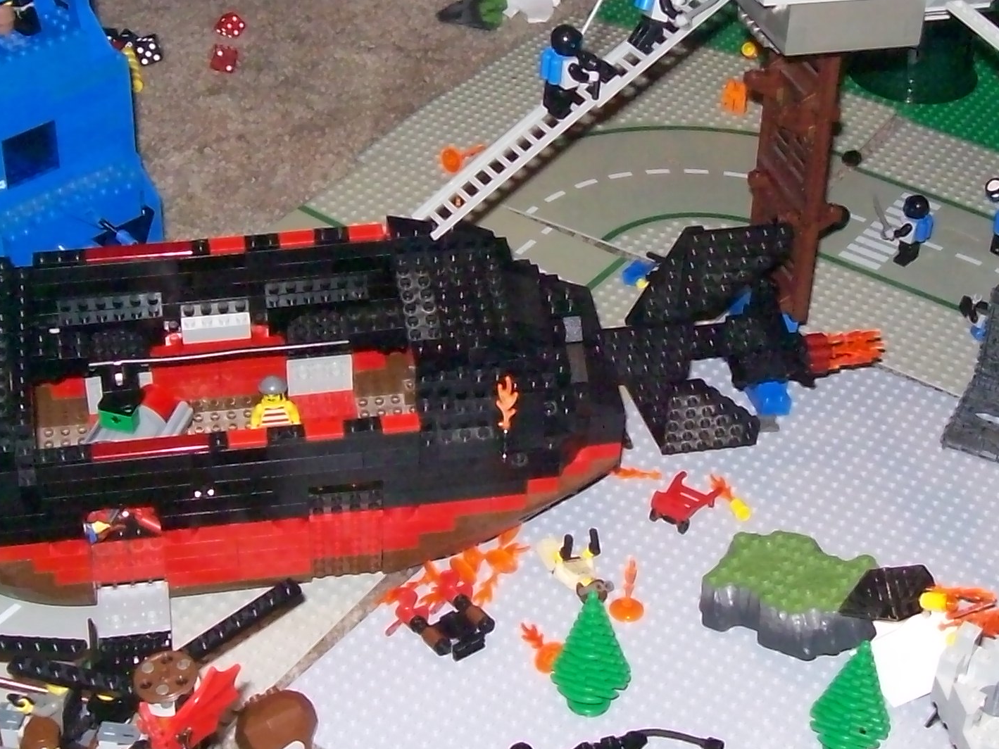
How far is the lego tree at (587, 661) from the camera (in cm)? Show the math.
Endpoints: (584, 597), (623, 691)
Real size: about 4.4 cm
Size in pixels = sqrt((623 - 584)^2 + (691 - 597)^2) = 102 px
Focal length: about 1880 px
Distance from the camera = focal length * real size / size in pixels = 1880 * 4.4 / 102 = 81.1 cm
